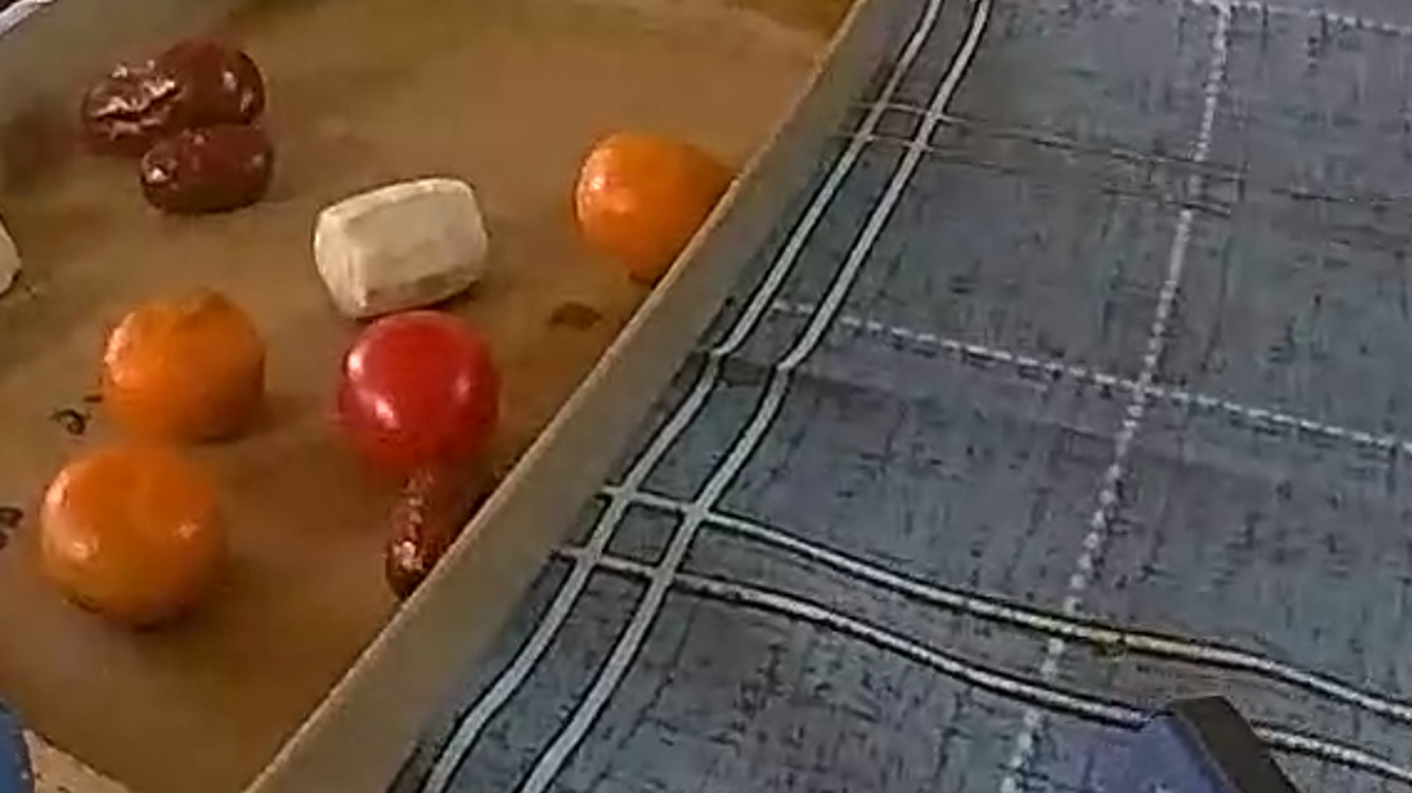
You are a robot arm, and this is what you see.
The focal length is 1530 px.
If the robot shifts sideways to the camera's left, does it go toward or away from the red tomato seen at 421,381?
Answer:
Toward.
Which way must the camera pan, right or left, for the shallow cardboard tray seen at 436,23 to leave the frame without ever passing the middle?
Answer:
Right.
To slide the shallow cardboard tray seen at 436,23 away from the centre of the photo, which side of it should I push, left or right?
Answer:
Right.
Panning which way, right or left, would be a mistake if you want the red tomato seen at 421,381 centred in the shot?
Answer:
Right.
